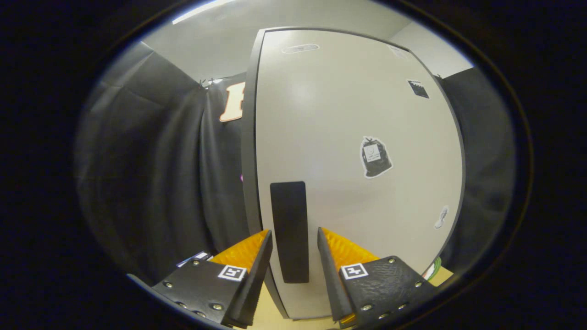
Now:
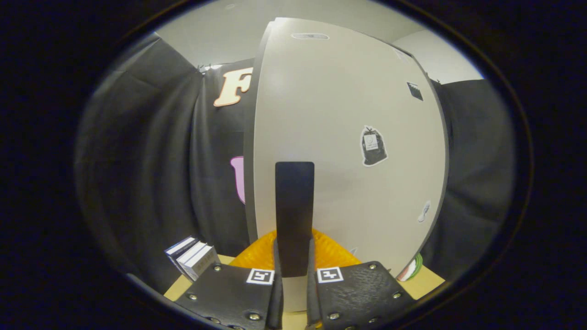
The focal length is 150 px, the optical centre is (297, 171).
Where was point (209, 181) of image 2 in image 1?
[221, 196]
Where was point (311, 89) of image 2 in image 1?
[308, 101]
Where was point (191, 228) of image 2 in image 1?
[204, 244]
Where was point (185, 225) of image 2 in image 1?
[198, 240]
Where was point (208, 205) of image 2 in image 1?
[221, 220]
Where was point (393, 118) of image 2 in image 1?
[400, 124]
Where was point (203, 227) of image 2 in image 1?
[217, 242]
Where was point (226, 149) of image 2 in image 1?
[236, 165]
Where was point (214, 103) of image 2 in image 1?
[220, 118]
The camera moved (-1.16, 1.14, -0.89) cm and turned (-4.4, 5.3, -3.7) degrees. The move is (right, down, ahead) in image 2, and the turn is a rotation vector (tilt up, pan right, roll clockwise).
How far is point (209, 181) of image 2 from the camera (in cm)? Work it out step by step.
In image 1: (221, 196)
Lens distortion: too large to triangulate
Depth by eye ≈ 61.7 cm
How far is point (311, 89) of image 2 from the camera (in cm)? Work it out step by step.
In image 1: (308, 101)
Lens distortion: too large to triangulate
Depth by eye ≈ 14.5 cm
